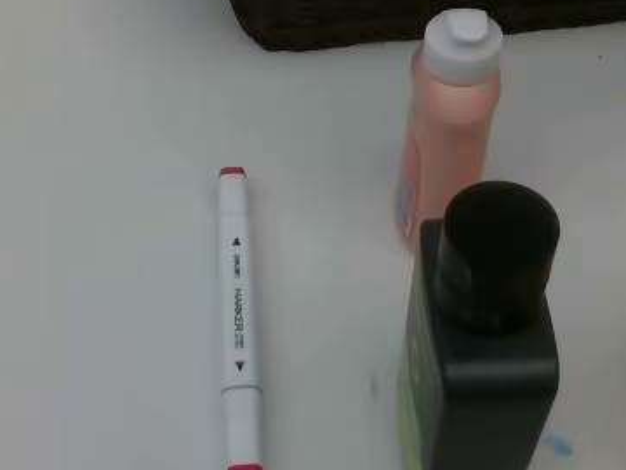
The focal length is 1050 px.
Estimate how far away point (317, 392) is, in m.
0.414
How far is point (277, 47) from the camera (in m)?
0.529
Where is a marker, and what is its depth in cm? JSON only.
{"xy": [237, 329], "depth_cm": 41.5}
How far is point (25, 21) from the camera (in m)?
0.549
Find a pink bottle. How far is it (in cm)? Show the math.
Position in the image: (449, 120)
Edges: (407, 124), (487, 133)
Apparent span = sqrt((487 - 407)**2 + (133 - 124)**2) = 81 px
Real span ~ 3.1 cm
Distance = focal length * real span / apparent span = 1050 * 3.1 / 81 = 40.2 cm
